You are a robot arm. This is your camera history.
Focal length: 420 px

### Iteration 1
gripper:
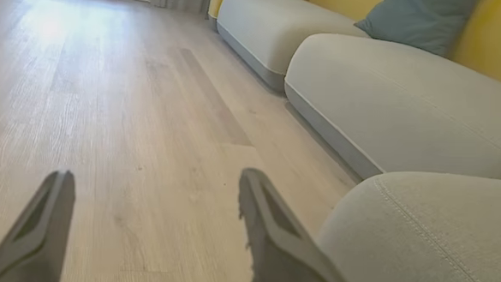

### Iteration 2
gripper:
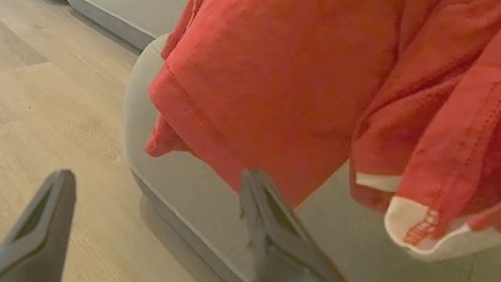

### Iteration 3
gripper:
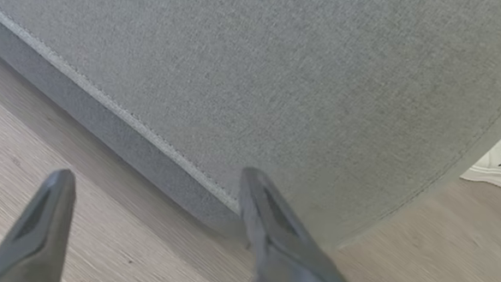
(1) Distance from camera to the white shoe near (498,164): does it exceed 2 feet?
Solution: Yes.
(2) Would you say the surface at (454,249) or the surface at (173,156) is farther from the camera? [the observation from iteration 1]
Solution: The surface at (173,156).
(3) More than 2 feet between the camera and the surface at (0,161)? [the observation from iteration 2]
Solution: Yes.
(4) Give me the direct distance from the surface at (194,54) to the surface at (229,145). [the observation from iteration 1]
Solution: Approximately 3.5 feet.
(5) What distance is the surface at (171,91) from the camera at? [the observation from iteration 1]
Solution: Approximately 5.6 feet.
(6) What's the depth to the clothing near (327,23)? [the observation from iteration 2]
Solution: Approximately 0.6 feet.
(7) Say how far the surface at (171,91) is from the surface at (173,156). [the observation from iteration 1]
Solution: Approximately 1.8 feet.
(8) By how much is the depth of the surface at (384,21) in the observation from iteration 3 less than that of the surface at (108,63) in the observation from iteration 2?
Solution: 3.5 feet.
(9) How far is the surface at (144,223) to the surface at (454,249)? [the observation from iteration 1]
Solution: Approximately 2.0 feet.
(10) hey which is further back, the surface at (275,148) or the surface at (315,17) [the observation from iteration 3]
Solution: The surface at (275,148).
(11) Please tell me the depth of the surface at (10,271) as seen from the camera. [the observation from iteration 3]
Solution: Approximately 0.2 feet.
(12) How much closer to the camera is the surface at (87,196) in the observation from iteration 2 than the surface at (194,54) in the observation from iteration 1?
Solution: 5.0 feet.
